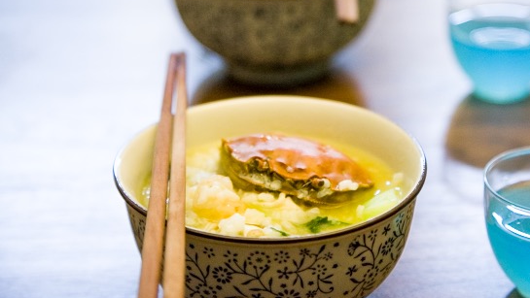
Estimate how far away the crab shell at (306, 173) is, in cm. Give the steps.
Endpoints: (220, 150), (374, 184)
Physical span ≈ 8.0 cm
Apparent span = √((374 - 220)² + (184 - 150)²) = 158 px
Focal length ≈ 1520 px
Distance from the camera = focal length × physical span / apparent span = 1520 × 8.0 / 158 = 77.0 cm
